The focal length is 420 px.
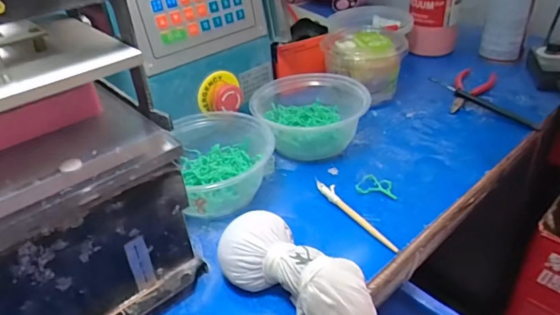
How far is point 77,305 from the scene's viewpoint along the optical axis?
0.30 m

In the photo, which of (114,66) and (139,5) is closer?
(114,66)

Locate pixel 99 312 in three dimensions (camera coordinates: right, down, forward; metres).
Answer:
(-0.134, 0.115, 0.314)

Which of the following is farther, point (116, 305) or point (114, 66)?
point (116, 305)

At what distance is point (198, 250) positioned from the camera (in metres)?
0.39

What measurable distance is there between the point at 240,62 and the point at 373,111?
0.19 meters

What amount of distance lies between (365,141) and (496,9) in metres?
0.31

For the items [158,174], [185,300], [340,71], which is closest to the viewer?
[158,174]

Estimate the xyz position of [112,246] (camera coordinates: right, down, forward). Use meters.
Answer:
(-0.117, 0.062, 0.296)

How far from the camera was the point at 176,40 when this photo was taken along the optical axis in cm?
44.8

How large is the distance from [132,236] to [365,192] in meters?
0.23

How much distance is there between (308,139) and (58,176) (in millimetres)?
273

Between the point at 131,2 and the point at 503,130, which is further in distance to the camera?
the point at 503,130

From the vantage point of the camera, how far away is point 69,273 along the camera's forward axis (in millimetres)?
282

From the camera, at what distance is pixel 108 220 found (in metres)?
0.28

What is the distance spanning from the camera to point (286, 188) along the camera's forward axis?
45.0 cm

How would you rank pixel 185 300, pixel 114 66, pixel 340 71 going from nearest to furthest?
pixel 114 66 → pixel 185 300 → pixel 340 71

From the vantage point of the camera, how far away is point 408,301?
41.1 cm

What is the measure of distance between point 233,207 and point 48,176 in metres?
0.20

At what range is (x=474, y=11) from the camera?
65.9 centimetres

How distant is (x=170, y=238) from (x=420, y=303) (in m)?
0.24

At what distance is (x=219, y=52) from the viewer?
489 mm

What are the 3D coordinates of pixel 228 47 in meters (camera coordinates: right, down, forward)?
(-0.060, -0.128, 0.492)
